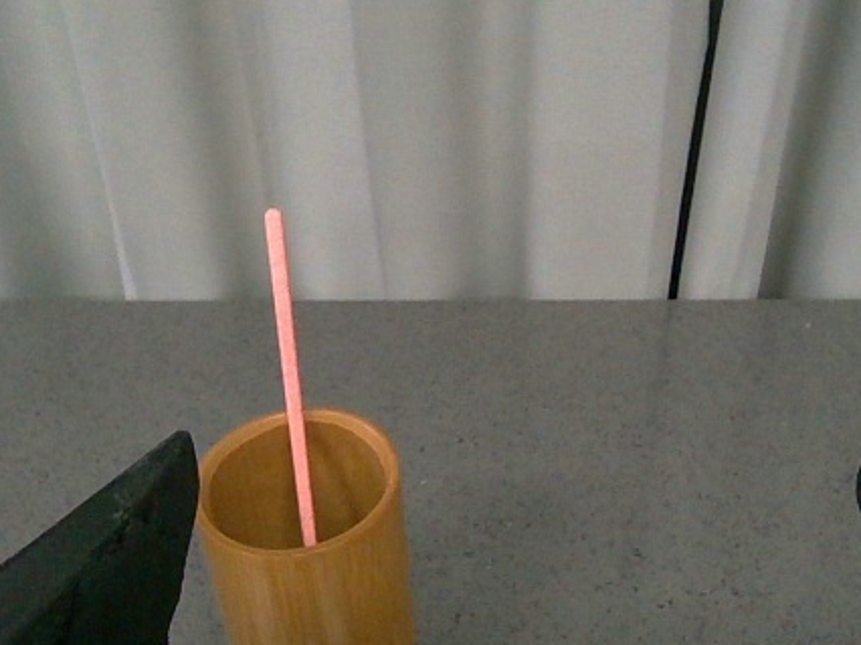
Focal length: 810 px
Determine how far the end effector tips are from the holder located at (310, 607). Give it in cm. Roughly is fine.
21 centimeters
